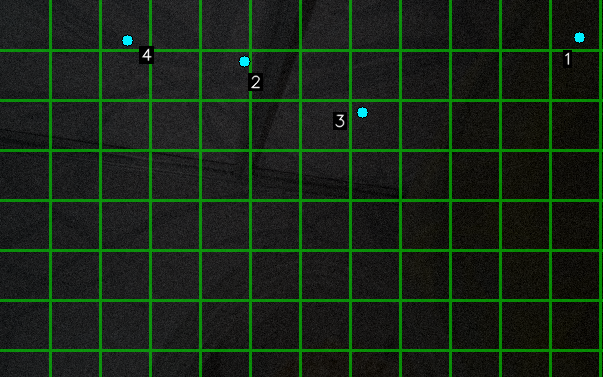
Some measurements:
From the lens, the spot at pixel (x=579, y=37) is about 14 cm away.
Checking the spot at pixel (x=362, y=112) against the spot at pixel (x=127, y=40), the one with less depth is the spot at pixel (x=127, y=40).
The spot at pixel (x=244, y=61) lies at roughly 35 cm from the camera.
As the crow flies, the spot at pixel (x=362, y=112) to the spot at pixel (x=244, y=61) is 20 cm.
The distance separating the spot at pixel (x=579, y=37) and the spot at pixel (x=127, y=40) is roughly 41 cm.
